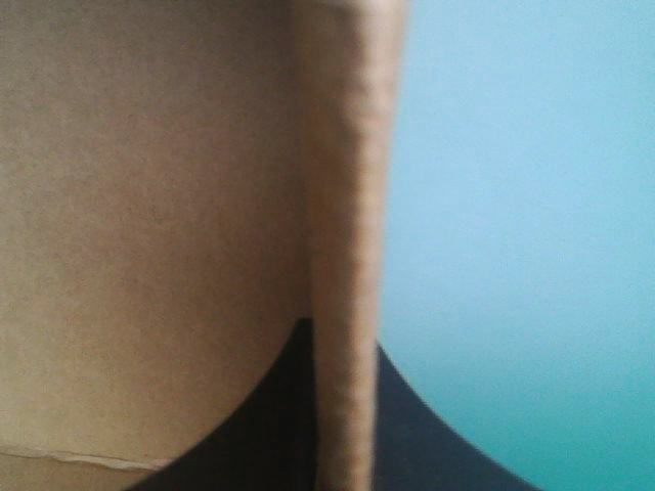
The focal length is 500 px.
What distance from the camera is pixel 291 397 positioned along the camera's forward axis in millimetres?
84

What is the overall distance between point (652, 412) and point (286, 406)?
24.0 cm

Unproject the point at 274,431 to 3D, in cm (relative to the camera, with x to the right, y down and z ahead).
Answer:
(-0.7, 3.0, 7.4)

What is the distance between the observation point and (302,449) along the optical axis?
6.8 cm

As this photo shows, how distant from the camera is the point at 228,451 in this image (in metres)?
0.068

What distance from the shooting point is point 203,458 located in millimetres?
66

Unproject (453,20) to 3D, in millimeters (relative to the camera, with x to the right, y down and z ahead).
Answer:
(48, -75, 191)

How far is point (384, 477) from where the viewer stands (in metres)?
0.062

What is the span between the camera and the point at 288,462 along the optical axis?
0.215 ft

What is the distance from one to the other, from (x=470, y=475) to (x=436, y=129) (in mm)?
161

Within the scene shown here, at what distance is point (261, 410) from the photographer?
0.079 meters

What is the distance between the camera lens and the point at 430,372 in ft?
0.753

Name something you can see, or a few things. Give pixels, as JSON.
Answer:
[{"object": "box", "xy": [155, 205]}]
